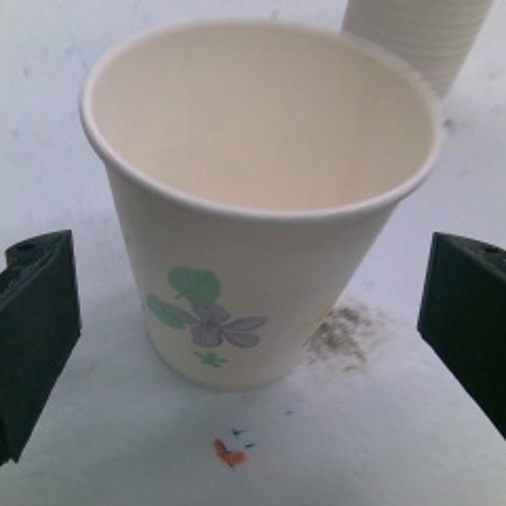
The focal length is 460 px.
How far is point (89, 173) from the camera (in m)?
0.201
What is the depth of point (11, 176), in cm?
19.7
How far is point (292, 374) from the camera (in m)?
0.142
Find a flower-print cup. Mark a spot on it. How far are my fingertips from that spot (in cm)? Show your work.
Where the fingertips would meet: pixel (247, 282), depth: about 11.4 cm
Flower-print cup: pixel (262, 123), depth: about 13.1 cm
Ahead = object depth - fingertip depth = 13.1 - 11.4 = 1.7 cm
Right of the fingertips: about 0.6 cm
Down from the fingertips: about -4.4 cm
Straight-line distance = sqrt(ahead^2 + right^2 + down^2) = sqrt(1.7^2 + 0.6^2 + (-4.4)^2) = 4.8 cm
